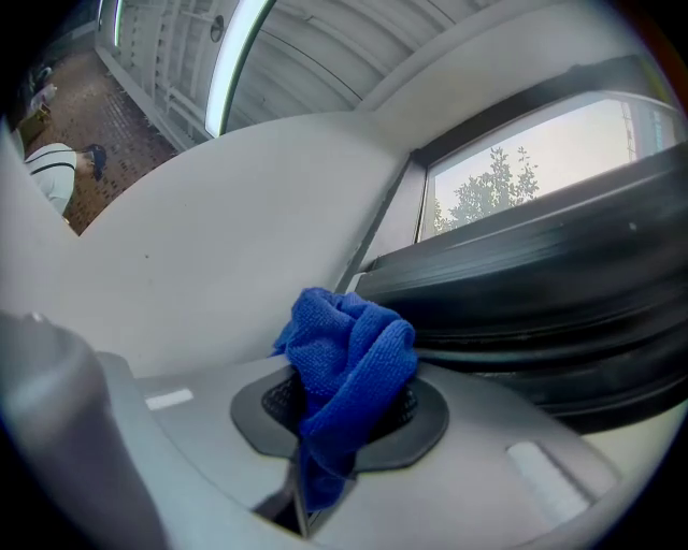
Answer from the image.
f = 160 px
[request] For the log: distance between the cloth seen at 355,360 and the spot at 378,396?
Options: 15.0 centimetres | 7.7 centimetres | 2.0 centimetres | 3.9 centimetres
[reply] 2.0 centimetres
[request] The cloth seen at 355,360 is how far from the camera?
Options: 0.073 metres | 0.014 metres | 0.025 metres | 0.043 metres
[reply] 0.073 metres
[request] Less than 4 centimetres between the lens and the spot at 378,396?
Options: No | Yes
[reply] No
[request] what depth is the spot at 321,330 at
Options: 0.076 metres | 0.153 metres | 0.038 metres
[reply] 0.076 metres
